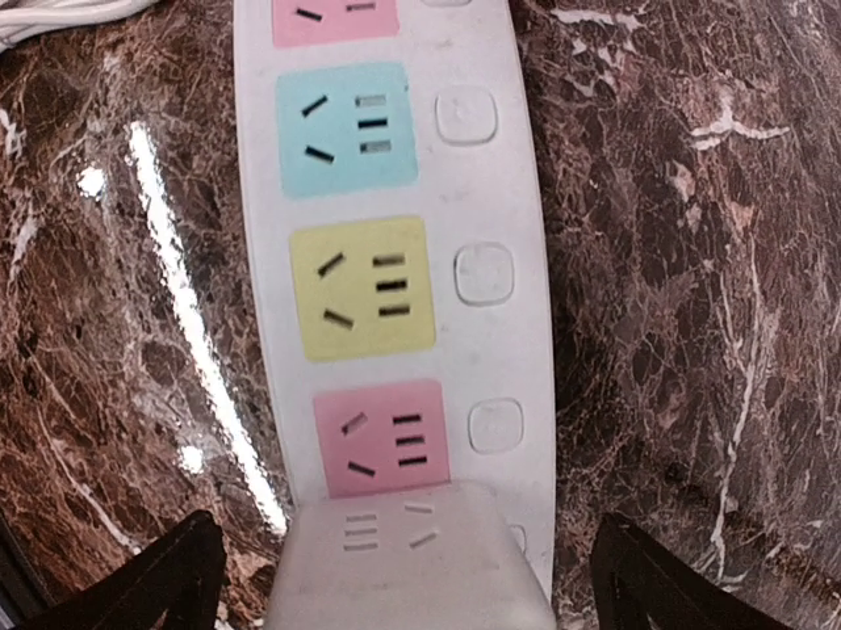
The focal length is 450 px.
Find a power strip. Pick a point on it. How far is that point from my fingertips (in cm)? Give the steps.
Where the fingertips would meet: at (409, 544), depth ~ 9.4 cm
Power strip: at (392, 193), depth ~ 10.9 cm
Forward = object depth - fingertip depth = 10.9 - 9.4 = 1.5 cm
Right of the fingertips ~ -0.4 cm
Down from the fingertips ~ -8.2 cm
Distance = sqrt(forward**2 + right**2 + down**2) = sqrt(1.5**2 + (-0.4)**2 + (-8.2)**2) = 8.3 cm
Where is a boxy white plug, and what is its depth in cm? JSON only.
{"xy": [425, 558], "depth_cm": 8.9}
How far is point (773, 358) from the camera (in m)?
0.16
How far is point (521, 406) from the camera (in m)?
0.12
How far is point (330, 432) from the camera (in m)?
0.12
